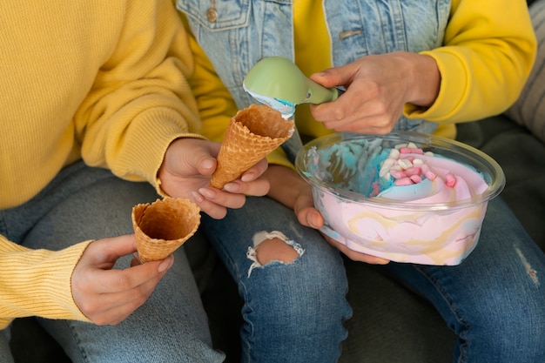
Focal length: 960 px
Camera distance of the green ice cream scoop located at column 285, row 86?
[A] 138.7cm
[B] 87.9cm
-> B
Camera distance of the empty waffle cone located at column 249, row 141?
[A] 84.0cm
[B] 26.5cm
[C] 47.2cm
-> A
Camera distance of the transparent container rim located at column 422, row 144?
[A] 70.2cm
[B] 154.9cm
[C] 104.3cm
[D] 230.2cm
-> C
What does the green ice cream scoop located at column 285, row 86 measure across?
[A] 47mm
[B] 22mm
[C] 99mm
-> A
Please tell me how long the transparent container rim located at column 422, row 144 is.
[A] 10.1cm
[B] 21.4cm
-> B
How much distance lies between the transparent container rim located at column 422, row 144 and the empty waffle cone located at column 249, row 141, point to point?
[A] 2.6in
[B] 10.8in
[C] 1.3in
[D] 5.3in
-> B
